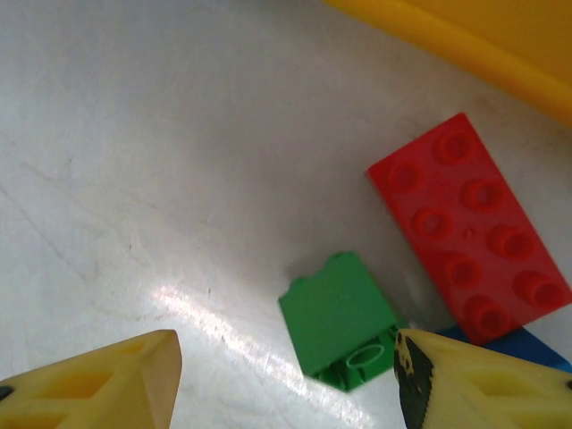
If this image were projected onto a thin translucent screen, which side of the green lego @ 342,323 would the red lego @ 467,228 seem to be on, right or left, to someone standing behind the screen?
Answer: left
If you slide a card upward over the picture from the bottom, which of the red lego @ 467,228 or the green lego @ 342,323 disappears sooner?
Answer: the green lego
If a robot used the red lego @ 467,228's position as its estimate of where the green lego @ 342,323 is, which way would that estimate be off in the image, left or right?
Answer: right
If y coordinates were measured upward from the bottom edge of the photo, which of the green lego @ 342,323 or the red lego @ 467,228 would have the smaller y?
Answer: the green lego
